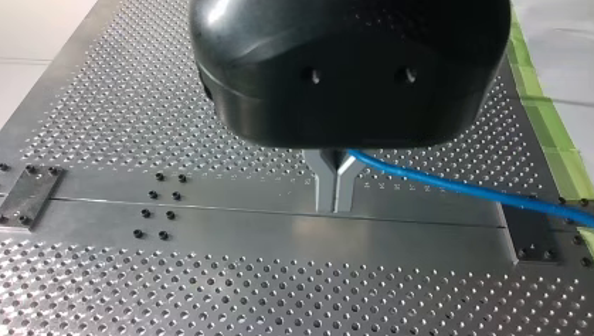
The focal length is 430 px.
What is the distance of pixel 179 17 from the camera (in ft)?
2.80

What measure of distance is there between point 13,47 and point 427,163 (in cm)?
189.2

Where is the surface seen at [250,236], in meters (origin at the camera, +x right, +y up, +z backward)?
(-0.056, -0.082, -0.517)

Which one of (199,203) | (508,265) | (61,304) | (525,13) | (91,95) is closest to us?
(61,304)

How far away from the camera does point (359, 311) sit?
0.46 m

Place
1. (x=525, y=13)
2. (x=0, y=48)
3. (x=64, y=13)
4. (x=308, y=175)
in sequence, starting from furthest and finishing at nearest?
(x=0, y=48) > (x=64, y=13) > (x=525, y=13) > (x=308, y=175)

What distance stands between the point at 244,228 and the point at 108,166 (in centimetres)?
21.6

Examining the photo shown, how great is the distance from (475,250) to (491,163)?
0.498 feet

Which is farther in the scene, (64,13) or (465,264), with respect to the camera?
(64,13)

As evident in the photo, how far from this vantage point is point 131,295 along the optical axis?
466mm

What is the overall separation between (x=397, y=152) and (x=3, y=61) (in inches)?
76.64

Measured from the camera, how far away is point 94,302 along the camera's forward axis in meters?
0.46

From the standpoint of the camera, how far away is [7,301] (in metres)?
0.46

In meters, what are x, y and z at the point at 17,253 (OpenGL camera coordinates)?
(-0.322, -0.098, -0.499)

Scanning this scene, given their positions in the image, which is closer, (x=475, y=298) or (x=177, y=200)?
(x=475, y=298)

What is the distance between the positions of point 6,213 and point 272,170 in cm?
33.3

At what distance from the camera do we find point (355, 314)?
1.488 ft

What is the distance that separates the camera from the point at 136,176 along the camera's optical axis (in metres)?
0.58

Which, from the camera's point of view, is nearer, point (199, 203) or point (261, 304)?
point (261, 304)

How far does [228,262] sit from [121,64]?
1.450 feet

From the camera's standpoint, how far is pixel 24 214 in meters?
0.53

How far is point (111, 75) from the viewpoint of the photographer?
0.73 meters

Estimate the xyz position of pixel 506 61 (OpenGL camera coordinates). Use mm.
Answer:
(372, 188, -768)
